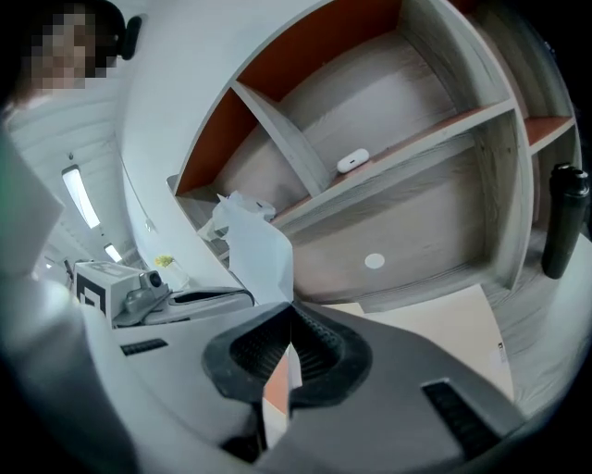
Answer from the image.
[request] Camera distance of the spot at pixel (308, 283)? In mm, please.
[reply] 457
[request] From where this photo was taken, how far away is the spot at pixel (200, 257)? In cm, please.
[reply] 73.9
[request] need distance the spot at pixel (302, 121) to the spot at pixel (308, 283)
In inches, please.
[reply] 17.8
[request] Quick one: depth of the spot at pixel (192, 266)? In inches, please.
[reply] 33.9
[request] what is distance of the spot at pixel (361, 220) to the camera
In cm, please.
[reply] 29.2
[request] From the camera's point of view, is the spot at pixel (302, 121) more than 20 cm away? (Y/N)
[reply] Y
